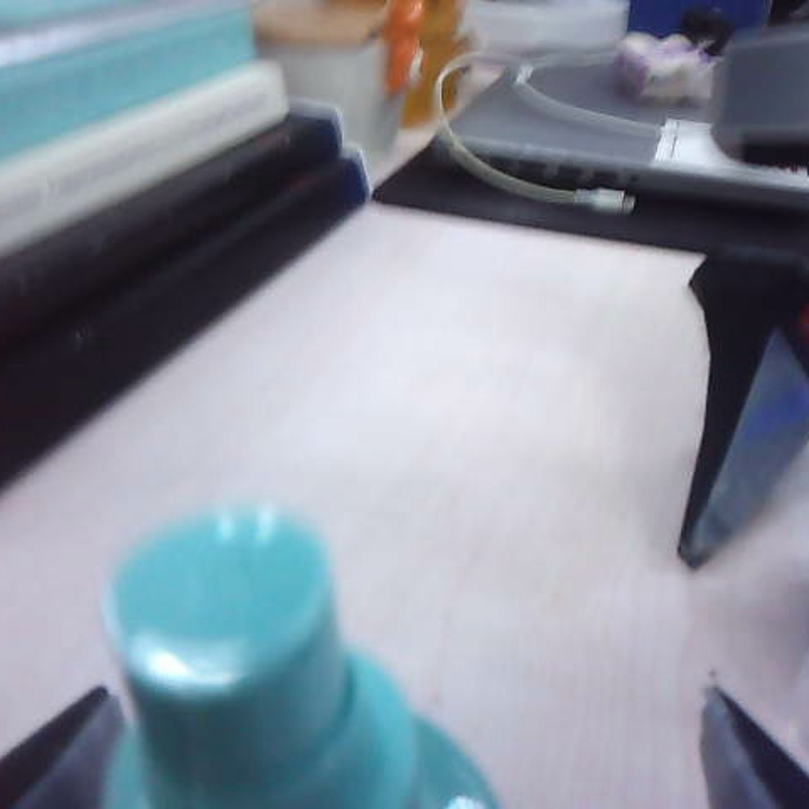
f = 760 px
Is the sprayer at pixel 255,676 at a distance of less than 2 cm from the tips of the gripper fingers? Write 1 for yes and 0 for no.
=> 0
